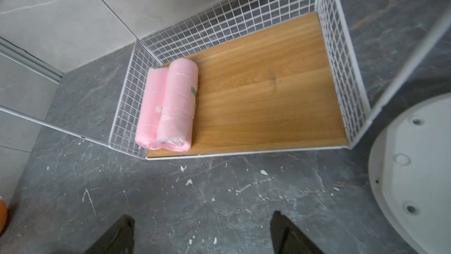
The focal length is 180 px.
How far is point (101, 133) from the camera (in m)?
0.417
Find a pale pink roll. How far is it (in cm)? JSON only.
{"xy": [179, 105], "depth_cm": 25.3}
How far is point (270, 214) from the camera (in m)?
0.205
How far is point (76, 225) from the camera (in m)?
0.347
